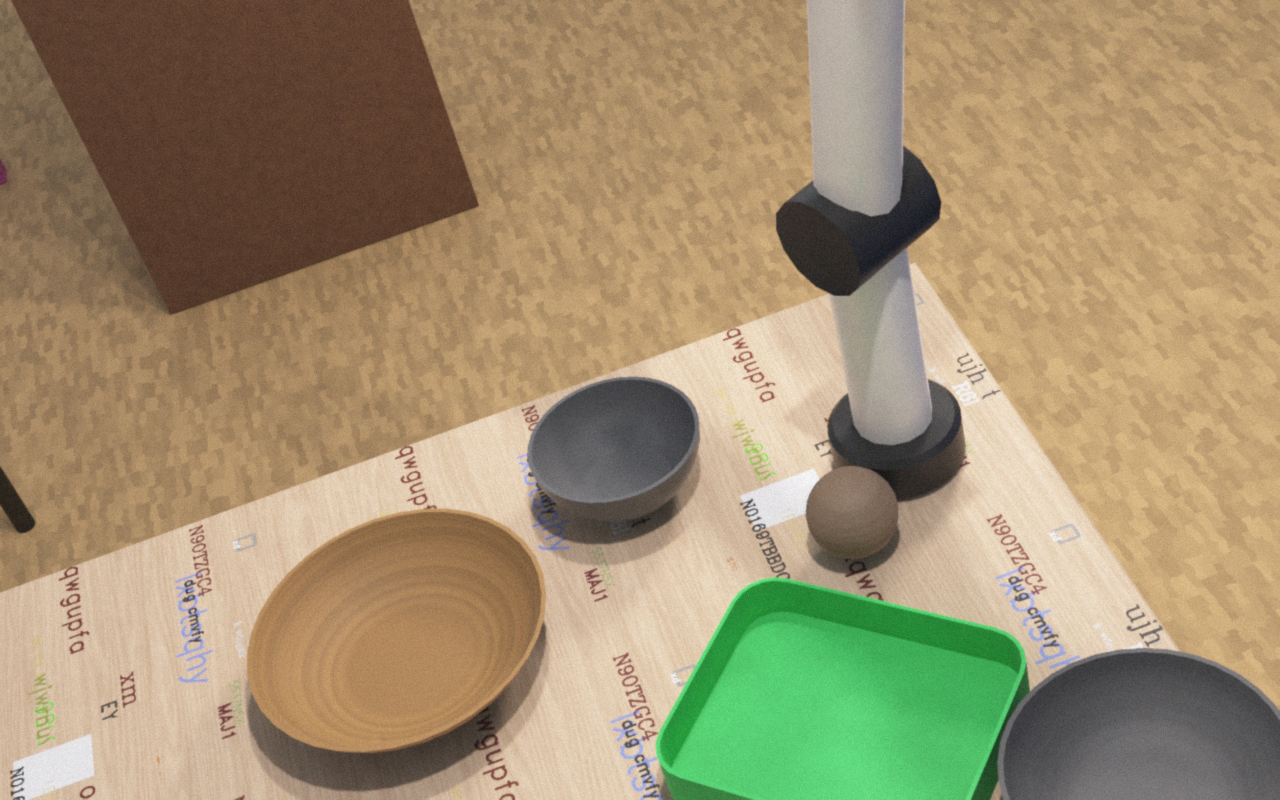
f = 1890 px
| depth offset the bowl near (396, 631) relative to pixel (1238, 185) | -1.38 m. |
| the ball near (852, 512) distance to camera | 1.14 m. |
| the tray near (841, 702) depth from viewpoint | 1.09 m. |
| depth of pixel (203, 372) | 2.78 m. |
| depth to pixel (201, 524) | 1.33 m. |
